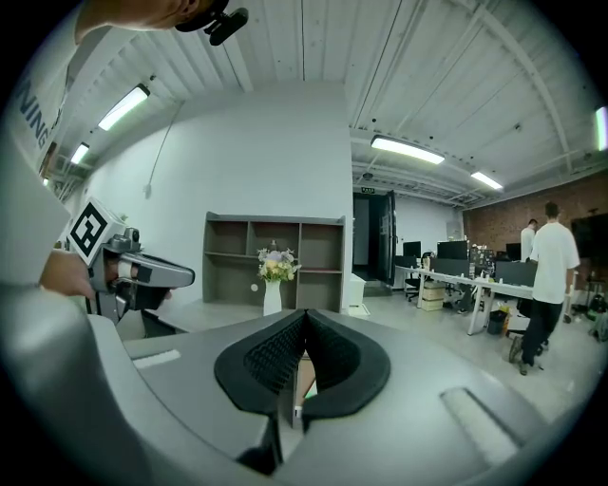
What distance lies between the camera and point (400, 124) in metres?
1.262

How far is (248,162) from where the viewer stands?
955 millimetres

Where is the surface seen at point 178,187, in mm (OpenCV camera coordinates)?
(-1107, -463, 954)

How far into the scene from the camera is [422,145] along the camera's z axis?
68.13 inches

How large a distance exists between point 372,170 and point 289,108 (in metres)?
2.158

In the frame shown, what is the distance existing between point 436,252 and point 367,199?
228.2cm

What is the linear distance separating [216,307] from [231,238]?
458 mm

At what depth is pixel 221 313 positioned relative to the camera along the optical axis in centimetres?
69.0

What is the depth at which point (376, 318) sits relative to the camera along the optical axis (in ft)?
6.720

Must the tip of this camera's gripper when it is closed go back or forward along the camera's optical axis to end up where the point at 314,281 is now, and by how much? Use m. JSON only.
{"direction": "forward", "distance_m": 0.798}

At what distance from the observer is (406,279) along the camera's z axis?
114.74 inches

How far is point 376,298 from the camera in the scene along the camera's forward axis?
297.6 centimetres

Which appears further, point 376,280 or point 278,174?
point 376,280

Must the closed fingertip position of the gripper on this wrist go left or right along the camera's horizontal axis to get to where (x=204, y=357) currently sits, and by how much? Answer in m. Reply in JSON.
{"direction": "left", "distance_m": 0.032}

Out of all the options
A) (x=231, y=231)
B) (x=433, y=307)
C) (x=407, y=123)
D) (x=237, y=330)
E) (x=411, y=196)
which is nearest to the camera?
(x=237, y=330)

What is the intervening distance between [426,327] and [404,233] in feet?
8.281

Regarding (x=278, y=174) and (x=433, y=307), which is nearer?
(x=278, y=174)

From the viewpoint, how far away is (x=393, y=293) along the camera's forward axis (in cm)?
322.3

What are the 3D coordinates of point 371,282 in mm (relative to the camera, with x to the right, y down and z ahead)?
(1714, 1083, 3459)

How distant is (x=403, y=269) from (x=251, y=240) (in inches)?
130.11

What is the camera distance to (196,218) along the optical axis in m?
0.935

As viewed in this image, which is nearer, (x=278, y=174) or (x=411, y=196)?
(x=278, y=174)

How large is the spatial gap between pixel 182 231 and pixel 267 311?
3.083ft

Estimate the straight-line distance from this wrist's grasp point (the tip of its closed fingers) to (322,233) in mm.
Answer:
827

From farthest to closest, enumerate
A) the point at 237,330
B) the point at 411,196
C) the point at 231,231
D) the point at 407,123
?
the point at 411,196 → the point at 407,123 → the point at 231,231 → the point at 237,330

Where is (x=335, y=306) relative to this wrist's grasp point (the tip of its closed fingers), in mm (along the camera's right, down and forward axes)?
(195, 359, 739)

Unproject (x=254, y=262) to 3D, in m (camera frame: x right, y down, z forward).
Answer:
(-0.344, 0.144, 0.914)
